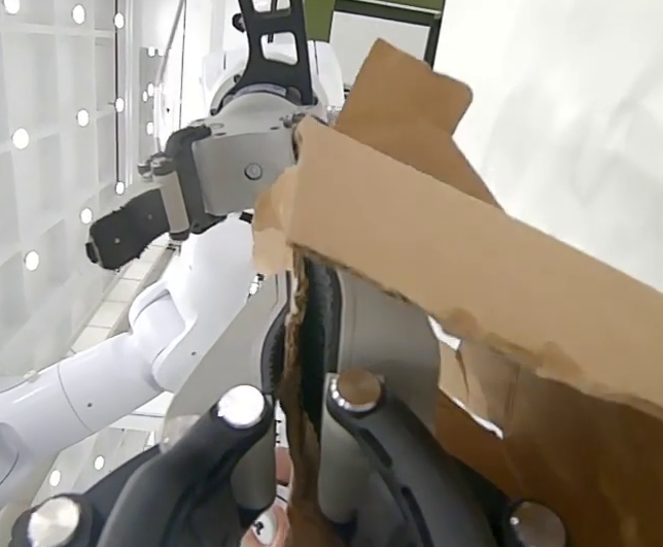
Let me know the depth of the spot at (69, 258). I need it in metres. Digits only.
5.993
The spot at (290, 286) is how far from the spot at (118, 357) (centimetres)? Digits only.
44.9
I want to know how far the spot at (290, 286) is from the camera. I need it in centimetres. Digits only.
11.5
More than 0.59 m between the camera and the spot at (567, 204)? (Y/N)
N.
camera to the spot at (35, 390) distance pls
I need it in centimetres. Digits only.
49.8
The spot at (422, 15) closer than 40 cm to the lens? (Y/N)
N.
